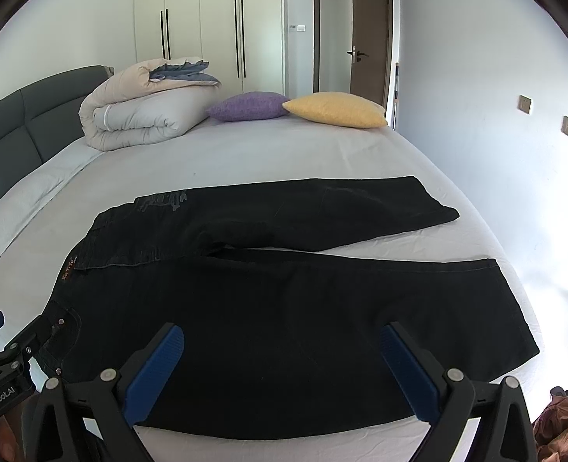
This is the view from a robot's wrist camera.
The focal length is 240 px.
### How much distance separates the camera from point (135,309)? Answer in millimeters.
272 mm

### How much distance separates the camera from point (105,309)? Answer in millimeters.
269 mm

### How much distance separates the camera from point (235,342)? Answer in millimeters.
244 mm

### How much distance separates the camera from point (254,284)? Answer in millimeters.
304 mm

